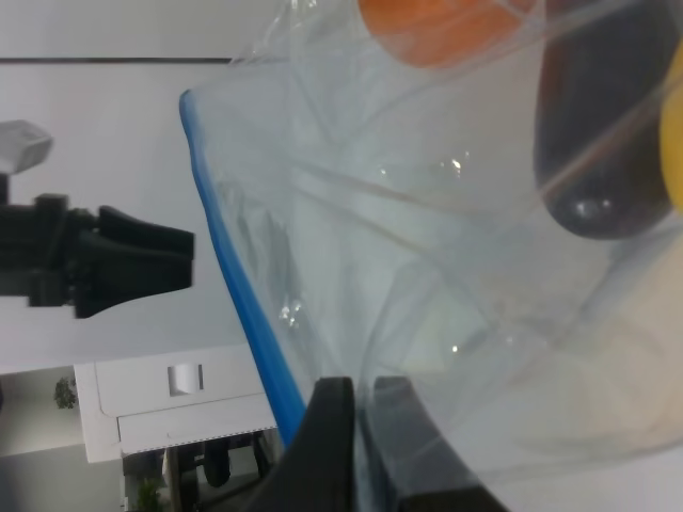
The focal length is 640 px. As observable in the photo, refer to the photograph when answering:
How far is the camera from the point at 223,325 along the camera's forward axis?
88.4 centimetres

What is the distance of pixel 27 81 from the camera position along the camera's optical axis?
2.399 ft

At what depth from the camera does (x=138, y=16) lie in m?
0.725

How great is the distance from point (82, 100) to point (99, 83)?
0.092 feet

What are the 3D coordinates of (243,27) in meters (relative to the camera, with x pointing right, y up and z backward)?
(-0.110, 0.269, -0.748)

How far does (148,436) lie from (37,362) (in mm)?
920

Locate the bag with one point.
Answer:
(426, 244)

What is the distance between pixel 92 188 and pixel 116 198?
0.098 feet

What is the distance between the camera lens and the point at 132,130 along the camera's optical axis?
0.765 meters

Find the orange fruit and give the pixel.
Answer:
(448, 28)

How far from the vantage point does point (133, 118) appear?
76.2 cm

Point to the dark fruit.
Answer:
(603, 140)

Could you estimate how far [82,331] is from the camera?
2.745 ft

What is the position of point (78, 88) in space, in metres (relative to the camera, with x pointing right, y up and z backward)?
(-0.299, 0.197, -0.744)

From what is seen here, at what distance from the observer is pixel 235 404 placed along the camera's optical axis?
174.0cm

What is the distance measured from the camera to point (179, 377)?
5.537ft

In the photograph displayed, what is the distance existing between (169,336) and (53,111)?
31.6cm
